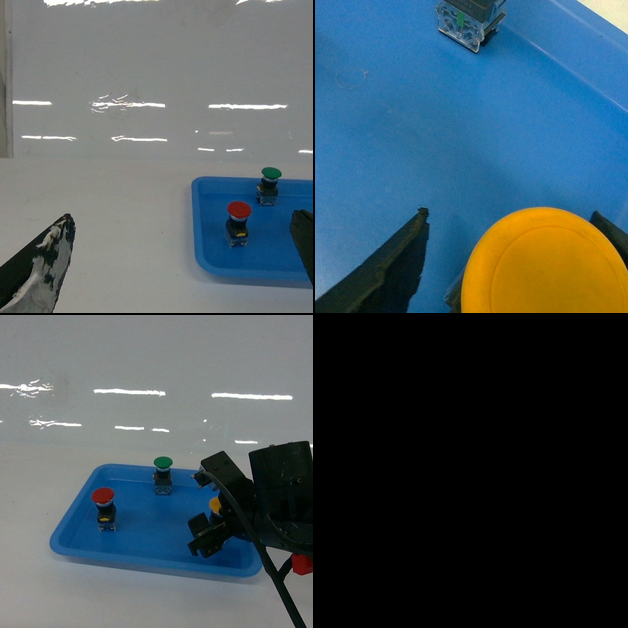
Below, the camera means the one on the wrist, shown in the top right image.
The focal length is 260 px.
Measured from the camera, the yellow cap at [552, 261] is 6.7 centimeters away.
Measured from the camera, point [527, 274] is 6.3 centimeters away.
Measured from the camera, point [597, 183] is 15.2 centimeters away.
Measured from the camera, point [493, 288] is 6.0 centimeters away.
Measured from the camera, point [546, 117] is 16.6 centimeters away.
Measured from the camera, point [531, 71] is 17.9 centimeters away.
